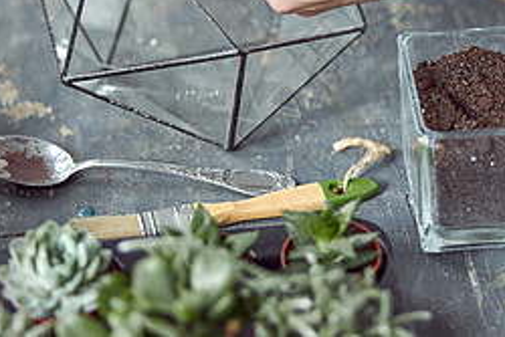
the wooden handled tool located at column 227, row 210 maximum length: 18.3 cm.
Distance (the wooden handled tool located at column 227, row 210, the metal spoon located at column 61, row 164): 11.8 cm.
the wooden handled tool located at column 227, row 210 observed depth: 85.9 cm.
